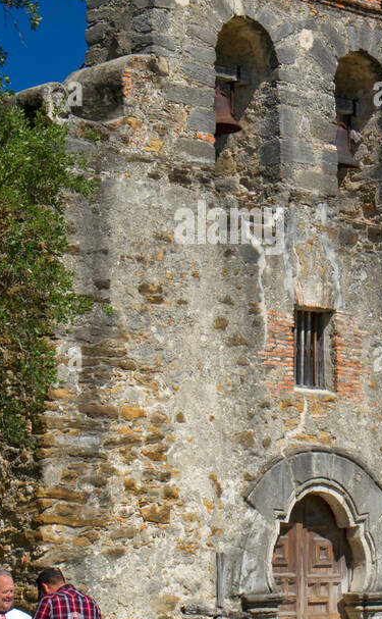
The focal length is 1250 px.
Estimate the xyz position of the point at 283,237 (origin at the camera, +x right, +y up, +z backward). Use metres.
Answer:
(0.93, 0.72, -12.49)

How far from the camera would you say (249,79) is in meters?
13.1

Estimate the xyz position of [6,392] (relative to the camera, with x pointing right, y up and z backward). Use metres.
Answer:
(-1.57, -0.70, -10.76)

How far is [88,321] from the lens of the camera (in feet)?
35.7

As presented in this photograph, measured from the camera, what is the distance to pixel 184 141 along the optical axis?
468 inches

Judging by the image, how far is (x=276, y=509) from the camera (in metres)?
12.0

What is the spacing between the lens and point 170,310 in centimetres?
1148

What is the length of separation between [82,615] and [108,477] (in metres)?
2.52

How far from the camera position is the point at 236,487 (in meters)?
11.7

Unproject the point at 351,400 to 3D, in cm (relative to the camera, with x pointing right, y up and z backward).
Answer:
(165, -93, -1287)

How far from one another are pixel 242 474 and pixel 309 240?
99.4 inches

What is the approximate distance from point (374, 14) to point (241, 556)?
20.3 feet

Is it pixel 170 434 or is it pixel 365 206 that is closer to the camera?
pixel 170 434

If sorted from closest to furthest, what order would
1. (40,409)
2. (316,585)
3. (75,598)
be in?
(75,598) → (40,409) → (316,585)

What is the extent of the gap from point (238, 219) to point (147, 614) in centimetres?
384

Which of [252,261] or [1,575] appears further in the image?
[252,261]

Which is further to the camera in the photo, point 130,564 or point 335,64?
point 335,64

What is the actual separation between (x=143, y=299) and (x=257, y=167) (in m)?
2.41

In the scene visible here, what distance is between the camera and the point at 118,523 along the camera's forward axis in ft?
35.5

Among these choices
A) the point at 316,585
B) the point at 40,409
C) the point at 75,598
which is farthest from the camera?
the point at 316,585

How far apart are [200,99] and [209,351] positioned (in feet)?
8.03

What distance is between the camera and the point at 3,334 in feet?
34.7

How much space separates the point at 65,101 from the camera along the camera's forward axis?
1128cm
